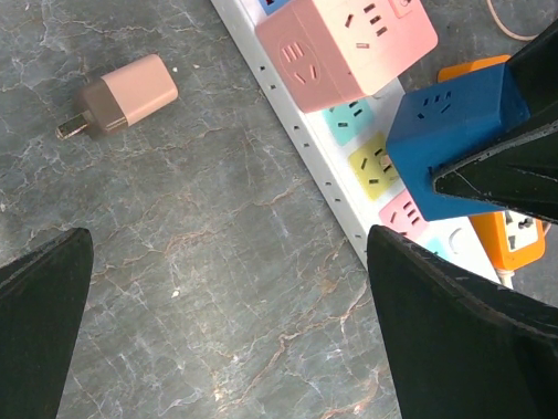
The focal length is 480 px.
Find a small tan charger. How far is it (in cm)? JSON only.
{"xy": [134, 91], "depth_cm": 23.2}
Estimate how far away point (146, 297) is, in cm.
27.5
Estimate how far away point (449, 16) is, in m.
0.373
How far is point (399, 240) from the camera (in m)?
0.125
